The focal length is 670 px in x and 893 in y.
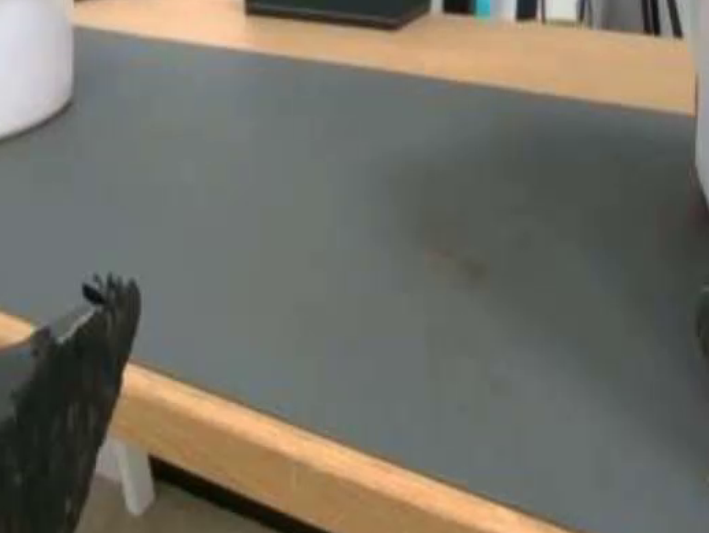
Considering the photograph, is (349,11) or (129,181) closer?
(129,181)

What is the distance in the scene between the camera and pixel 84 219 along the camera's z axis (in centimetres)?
38.5

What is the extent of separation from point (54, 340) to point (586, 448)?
0.203 meters

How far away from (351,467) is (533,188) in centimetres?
22.5

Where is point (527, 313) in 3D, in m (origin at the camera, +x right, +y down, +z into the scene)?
(0.082, 0.017, 0.313)

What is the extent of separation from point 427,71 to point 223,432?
1.397 ft

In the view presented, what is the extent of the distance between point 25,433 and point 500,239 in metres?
0.307

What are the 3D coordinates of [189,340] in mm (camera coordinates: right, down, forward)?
(-73, 25, 297)

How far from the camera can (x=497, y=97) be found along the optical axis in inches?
22.20

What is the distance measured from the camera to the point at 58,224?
0.383m

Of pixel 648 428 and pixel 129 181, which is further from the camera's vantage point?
pixel 129 181

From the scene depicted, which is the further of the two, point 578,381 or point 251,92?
point 251,92

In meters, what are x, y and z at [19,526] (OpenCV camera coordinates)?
(-0.043, 0.025, 0.084)

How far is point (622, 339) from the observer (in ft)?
0.978

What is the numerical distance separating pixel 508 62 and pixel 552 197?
0.276 meters

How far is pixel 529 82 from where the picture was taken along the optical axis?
594 mm

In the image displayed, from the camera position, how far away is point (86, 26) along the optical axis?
76.8cm

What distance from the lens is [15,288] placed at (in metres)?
0.332

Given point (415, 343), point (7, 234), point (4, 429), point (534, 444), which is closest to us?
point (4, 429)

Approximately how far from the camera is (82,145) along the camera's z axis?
477 mm

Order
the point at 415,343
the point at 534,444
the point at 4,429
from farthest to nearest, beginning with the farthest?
1. the point at 415,343
2. the point at 534,444
3. the point at 4,429

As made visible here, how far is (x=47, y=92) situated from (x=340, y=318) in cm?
30.5

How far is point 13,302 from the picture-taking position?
32.1 centimetres
